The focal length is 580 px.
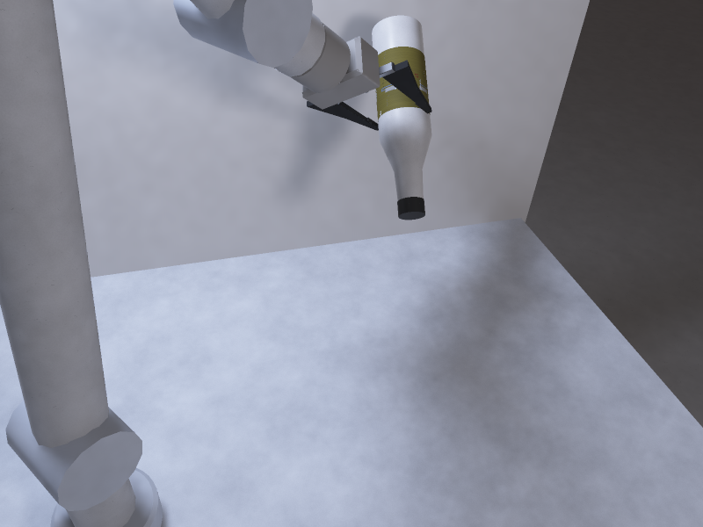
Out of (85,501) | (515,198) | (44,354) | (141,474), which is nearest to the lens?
(44,354)

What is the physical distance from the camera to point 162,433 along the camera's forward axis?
2.190 feet

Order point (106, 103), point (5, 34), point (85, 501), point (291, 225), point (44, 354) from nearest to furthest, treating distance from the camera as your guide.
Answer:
point (5, 34) → point (44, 354) → point (85, 501) → point (106, 103) → point (291, 225)

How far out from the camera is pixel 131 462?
1.627 feet

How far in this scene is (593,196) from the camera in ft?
7.57

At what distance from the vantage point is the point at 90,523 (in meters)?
0.52

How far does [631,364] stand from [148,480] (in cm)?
61.6

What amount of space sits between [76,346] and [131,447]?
123 mm

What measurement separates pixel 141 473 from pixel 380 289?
1.378ft

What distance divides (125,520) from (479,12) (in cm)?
72.5

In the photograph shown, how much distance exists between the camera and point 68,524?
54.8cm

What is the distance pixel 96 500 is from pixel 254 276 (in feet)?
1.46

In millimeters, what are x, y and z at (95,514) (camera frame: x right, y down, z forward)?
(-226, 221, 515)

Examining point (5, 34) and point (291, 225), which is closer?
point (5, 34)

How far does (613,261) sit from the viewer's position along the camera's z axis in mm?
1990

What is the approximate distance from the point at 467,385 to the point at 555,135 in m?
2.24

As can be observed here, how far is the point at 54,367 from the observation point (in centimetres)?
40.7

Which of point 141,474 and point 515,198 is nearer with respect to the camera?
point 141,474

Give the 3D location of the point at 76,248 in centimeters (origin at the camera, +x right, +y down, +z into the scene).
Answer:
(-17.7, -1.0, 37.8)

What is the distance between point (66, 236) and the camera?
0.36 meters

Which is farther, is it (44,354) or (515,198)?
(515,198)

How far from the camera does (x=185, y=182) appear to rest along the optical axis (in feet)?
2.66

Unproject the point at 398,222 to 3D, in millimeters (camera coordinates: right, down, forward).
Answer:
(78, -68, 966)
